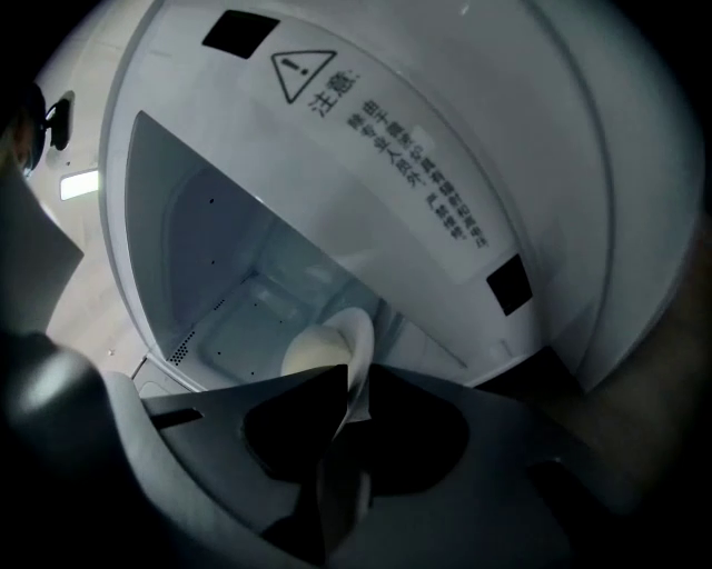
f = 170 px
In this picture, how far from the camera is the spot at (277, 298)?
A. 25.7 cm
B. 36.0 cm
B
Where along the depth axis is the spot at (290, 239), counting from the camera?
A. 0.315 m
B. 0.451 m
A
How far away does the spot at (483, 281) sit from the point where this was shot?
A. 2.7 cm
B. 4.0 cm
B
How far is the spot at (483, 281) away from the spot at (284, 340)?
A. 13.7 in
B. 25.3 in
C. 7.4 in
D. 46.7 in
A
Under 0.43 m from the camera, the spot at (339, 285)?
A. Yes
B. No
A
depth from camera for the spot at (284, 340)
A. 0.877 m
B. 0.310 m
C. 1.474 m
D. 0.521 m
B
